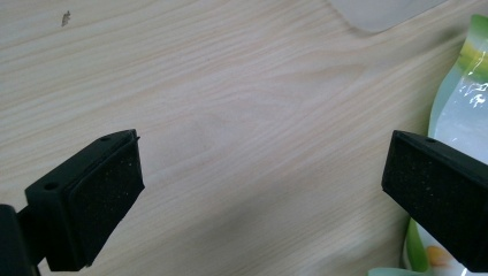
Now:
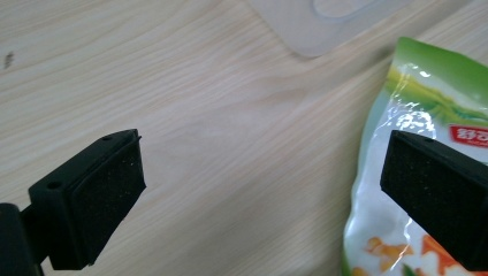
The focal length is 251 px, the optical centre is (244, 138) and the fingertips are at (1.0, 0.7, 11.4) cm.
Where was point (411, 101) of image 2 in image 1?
[485, 81]
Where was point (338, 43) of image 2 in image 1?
[400, 21]
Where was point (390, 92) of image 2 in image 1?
[463, 69]
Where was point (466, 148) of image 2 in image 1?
out of view
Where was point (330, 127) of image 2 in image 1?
[391, 104]
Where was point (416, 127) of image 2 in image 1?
out of view
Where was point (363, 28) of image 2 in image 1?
[426, 7]
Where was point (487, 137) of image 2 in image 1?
out of view
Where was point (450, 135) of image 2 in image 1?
out of view
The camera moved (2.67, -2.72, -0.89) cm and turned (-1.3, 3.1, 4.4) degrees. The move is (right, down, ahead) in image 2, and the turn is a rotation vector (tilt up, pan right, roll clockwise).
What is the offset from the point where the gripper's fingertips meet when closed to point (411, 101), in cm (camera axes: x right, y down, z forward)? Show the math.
Match in image 1: (485, 81)
Lens distortion: small
With the camera's turn undone = (485, 81) rotated by (1.3, -3.1, -4.4) degrees = (457, 61)
Shift in x = 457 - 411 = 46 px
Pixels from centre = 457 - 244 = 213 px
Depth = (focal length * move right - pixels from centre * move ahead) / shift = (251 * 2.67 - 213 * (-0.89)) / 46 = (670.17 - (-189.57)) / 46 = 859.74 / 46 = 18.7 cm
Right of the camera ~ 12.7 cm
Down from the camera ~ -2.8 cm
Offset = (right, down, depth) - fingertips = (12.7, -2.8, 18.7) - (1.0, 0.7, 11.4) = (11.7, -3.5, 7.3) cm
Between the fingers? no
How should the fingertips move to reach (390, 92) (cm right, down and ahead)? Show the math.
Match in image 1: (463, 69)
Lens distortion: small
With the camera's turn undone = (463, 69) rotated by (1.3, -3.1, -4.4) degrees = (436, 50)
Shift in x = 436 - 390 = 46 px
Pixels from centre = 436 - 244 = 192 px
Depth = (focal length * move right - pixels from centre * move ahead) / shift = (251 * 2.67 - 192 * (-0.89)) / 46 = (670.17 - (-170.88)) / 46 = 841.05 / 46 = 18.3 cm
Right of the camera ~ 10.8 cm
Down from the camera ~ -3.4 cm
Offset = (right, down, depth) - fingertips = (10.8, -3.4, 18.3) - (1.0, 0.7, 11.4) = (9.8, -4.1, 6.9) cm
Between the fingers? no
